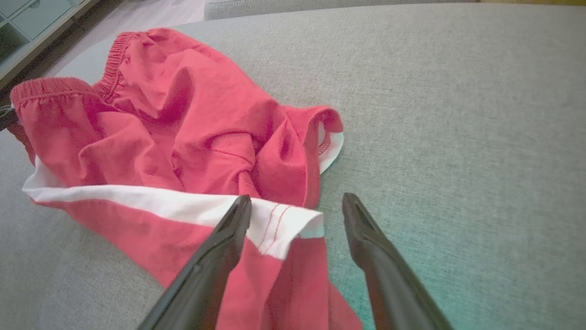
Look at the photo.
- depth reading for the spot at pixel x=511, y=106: 0.144 m
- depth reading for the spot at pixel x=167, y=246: 0.125 m
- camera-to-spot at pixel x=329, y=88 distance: 0.186 m
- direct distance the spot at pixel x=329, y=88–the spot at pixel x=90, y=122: 0.204 m
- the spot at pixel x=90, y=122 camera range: 0.186 m
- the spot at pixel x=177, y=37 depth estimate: 0.224 m
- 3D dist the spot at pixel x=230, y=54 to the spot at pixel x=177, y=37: 0.055 m
